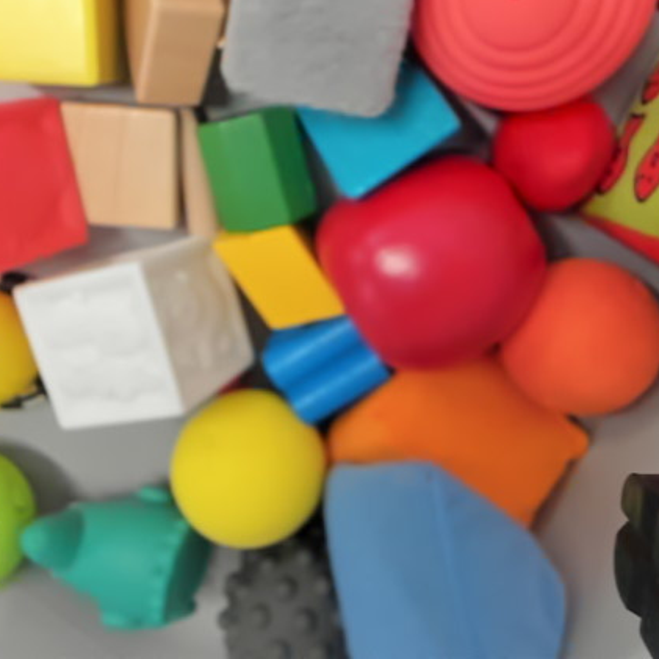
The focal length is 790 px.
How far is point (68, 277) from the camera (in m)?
0.276
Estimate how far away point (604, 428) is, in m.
0.327
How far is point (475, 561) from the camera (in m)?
0.261
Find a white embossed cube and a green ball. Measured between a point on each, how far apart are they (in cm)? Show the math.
White embossed cube: at (138, 334), depth ≈ 27.1 cm
Green ball: at (10, 511), depth ≈ 32.1 cm
Offset across the image ≈ 9.7 cm
Depth offset = 32.1 - 27.1 = 5.0 cm
Distance = √(offset across the image² + depth offset²) = √(9.7² + 5.0²) = 10.9 cm
